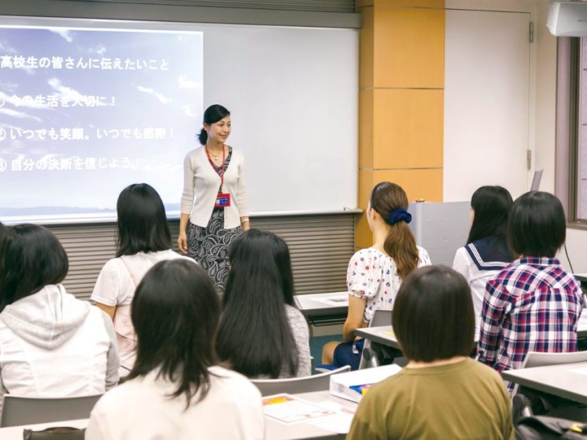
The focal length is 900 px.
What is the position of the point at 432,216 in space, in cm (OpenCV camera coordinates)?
(110, -3, 708)

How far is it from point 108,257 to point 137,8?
5.98 feet

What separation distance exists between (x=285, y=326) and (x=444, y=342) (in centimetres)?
91

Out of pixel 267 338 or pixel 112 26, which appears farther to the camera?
pixel 112 26

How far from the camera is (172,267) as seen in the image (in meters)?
1.92

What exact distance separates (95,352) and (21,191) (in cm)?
350

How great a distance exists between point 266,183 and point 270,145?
30 centimetres

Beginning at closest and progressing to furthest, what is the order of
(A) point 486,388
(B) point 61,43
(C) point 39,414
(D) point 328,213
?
(A) point 486,388 < (C) point 39,414 < (B) point 61,43 < (D) point 328,213

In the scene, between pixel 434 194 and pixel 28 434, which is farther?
pixel 434 194

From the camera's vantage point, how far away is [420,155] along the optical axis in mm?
7544

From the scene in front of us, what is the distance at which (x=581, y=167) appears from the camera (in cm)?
793

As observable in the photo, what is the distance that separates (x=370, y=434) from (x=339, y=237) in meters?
5.44

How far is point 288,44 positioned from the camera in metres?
7.10

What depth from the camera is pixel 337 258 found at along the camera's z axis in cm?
753

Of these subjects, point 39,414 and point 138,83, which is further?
point 138,83

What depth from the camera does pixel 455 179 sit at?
7.84m

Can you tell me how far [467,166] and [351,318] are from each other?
3.83 metres

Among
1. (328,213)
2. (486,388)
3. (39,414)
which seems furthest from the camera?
(328,213)

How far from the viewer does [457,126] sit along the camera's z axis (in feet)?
25.6

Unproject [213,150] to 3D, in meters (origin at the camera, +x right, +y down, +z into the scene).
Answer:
(-0.57, -0.50, 6.48)

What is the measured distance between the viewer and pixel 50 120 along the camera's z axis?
6246 millimetres

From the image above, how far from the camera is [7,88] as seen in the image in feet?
20.0

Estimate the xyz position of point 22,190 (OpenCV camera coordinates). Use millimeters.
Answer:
(-1881, -208, 6221)
